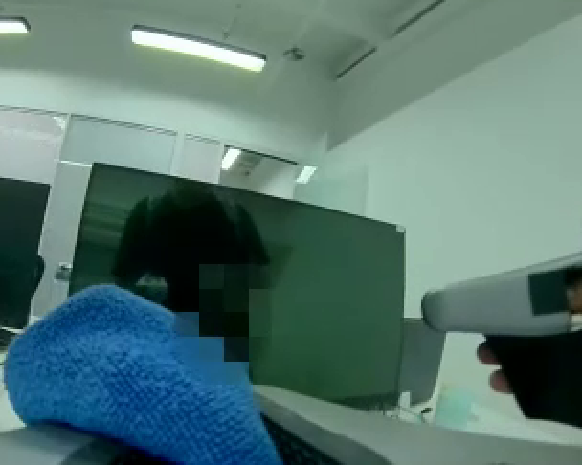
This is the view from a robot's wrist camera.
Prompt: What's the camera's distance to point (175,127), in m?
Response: The depth is 2.826 m.

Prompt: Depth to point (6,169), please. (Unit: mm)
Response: It's roughly 2058 mm from the lens.

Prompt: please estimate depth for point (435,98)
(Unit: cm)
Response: Around 207.6 cm.

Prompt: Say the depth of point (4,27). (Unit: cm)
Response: That's 144.2 cm.

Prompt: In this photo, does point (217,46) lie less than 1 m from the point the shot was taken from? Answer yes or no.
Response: no

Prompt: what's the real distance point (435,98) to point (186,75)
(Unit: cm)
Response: It's about 248.9 cm.

